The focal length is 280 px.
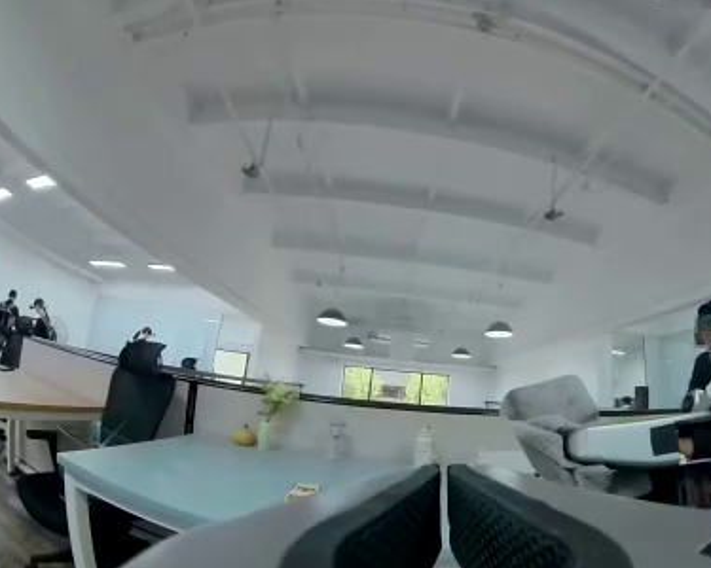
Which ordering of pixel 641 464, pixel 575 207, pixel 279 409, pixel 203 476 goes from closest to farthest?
pixel 641 464 < pixel 203 476 < pixel 279 409 < pixel 575 207

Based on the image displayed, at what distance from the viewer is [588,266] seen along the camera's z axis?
12.580ft

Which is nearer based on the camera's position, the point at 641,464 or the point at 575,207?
the point at 641,464

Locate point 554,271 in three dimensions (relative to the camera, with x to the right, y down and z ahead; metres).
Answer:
(3.743, -0.344, 4.633)

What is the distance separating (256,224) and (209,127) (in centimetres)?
193.8

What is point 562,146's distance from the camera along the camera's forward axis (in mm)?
2438

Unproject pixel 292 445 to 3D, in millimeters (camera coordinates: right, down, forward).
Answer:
(-322, 732, 1234)

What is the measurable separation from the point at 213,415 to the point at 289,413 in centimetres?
39.3

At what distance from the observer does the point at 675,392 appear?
8.576 feet

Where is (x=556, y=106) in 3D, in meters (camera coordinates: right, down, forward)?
(1.735, -1.767, 2.085)

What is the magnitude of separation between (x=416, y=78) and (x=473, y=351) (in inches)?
202.68

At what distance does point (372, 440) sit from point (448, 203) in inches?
137.35

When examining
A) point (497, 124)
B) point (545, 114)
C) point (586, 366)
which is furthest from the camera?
point (586, 366)

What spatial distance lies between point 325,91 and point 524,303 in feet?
18.133

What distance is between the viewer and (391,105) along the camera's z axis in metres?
2.688

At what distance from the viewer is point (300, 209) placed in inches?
183.88

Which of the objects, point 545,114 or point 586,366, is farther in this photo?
point 586,366

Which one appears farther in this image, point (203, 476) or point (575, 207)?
point (575, 207)

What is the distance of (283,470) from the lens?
88.9 cm

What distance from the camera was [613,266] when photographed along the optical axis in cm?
322.7

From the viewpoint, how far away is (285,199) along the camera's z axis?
4.492m

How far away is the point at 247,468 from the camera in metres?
0.859

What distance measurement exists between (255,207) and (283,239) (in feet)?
2.789
